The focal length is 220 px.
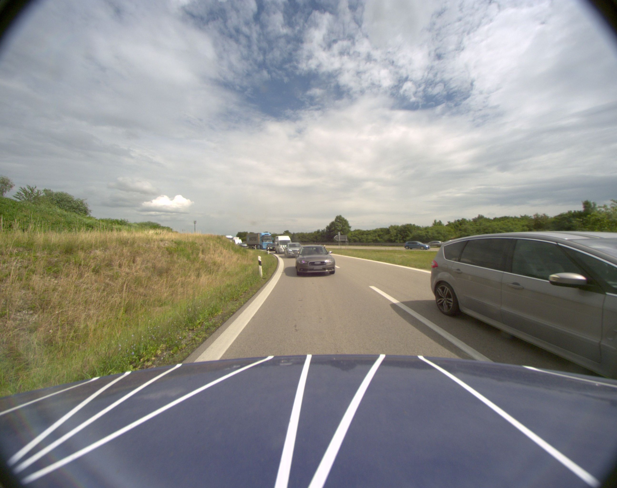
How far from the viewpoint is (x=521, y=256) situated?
354 cm

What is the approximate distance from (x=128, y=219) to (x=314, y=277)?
41105mm

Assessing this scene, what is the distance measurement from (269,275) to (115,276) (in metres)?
6.21

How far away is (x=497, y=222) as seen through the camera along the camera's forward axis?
179ft

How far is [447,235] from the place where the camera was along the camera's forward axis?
60.3 metres

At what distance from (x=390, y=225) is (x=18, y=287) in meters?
78.3

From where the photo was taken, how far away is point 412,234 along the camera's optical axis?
67.4m

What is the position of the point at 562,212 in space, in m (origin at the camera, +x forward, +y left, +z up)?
(44.73, -52.22, 6.94)

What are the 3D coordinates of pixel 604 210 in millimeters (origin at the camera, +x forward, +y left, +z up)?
(11121, -15131, 1853)

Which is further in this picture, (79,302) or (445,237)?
(445,237)

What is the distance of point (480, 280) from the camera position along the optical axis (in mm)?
3256

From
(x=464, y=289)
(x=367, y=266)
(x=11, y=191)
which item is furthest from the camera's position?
(x=11, y=191)

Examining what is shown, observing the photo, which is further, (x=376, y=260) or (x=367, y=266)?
(x=376, y=260)

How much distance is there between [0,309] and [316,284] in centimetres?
787

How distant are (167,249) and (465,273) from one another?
13.4 meters

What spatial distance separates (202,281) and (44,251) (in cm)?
521

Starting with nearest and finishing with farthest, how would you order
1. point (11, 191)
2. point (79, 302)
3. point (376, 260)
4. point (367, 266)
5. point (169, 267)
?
1. point (79, 302)
2. point (169, 267)
3. point (367, 266)
4. point (376, 260)
5. point (11, 191)

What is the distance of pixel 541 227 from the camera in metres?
48.2

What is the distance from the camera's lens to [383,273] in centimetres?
1107

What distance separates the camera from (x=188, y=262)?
12.2 m

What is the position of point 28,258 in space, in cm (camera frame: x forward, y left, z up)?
(621, 807, -36)

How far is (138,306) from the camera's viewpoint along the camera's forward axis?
257 inches

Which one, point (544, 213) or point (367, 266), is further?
point (544, 213)
